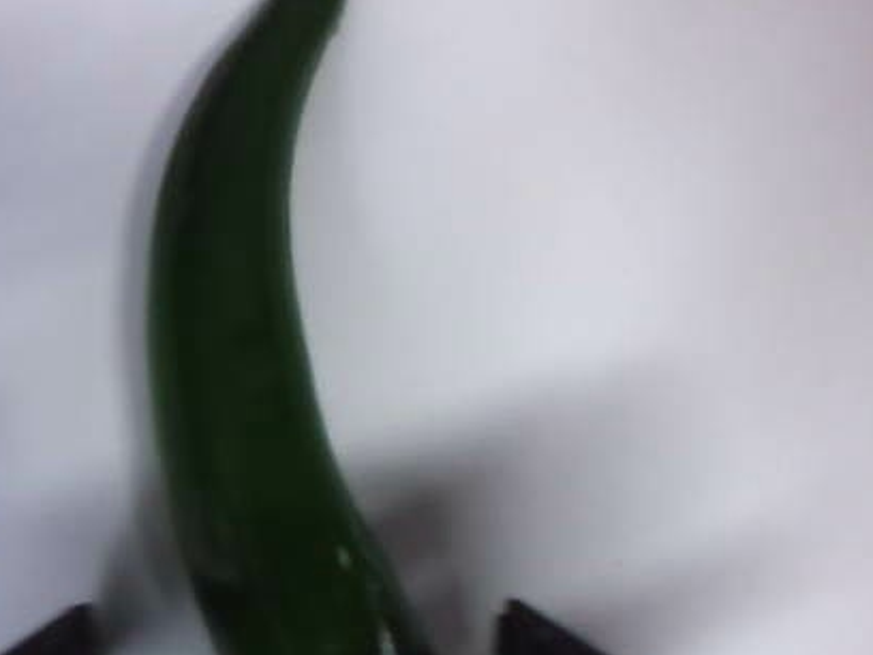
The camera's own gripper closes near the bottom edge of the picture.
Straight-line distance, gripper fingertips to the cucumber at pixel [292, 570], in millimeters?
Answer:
roughly 18 mm
